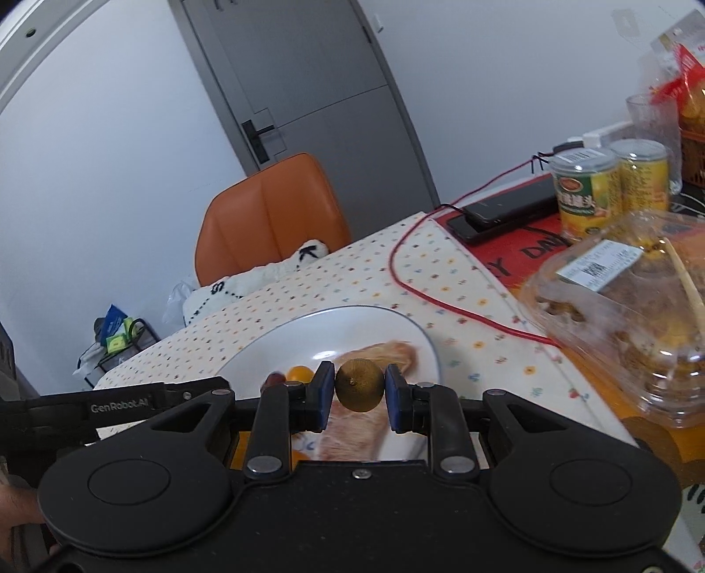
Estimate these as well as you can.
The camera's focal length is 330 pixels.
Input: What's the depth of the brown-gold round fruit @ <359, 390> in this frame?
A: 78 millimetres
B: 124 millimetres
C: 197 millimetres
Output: B
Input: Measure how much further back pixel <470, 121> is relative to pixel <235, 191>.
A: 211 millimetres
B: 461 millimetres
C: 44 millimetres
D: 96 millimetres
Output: A
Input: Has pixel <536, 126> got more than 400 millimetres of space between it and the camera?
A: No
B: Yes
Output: B
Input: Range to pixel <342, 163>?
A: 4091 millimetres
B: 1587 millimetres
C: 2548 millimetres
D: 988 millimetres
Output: B
